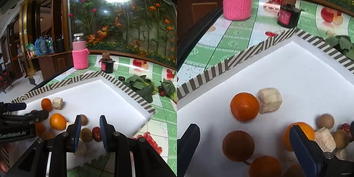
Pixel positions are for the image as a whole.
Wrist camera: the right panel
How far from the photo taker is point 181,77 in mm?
182

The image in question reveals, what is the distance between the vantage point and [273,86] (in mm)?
202

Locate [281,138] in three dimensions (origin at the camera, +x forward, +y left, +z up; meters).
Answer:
(0.154, -0.019, -0.057)

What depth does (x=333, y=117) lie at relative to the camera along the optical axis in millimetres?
187

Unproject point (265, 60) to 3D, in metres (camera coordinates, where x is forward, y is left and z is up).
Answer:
(0.235, -0.001, 0.048)

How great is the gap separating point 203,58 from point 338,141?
23.8 cm

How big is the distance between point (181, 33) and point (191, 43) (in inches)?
45.76

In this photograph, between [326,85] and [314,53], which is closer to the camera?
[326,85]

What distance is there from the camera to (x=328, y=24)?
41.6 cm

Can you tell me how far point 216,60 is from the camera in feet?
0.73

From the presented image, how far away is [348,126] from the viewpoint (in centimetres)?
16.6

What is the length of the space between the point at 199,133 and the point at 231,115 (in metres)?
0.06

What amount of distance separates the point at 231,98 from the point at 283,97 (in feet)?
0.23

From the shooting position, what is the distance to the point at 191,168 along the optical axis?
0.11 meters

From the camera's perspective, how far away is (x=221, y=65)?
0.17 meters

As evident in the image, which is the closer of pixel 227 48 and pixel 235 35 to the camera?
pixel 227 48

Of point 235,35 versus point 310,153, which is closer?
point 310,153
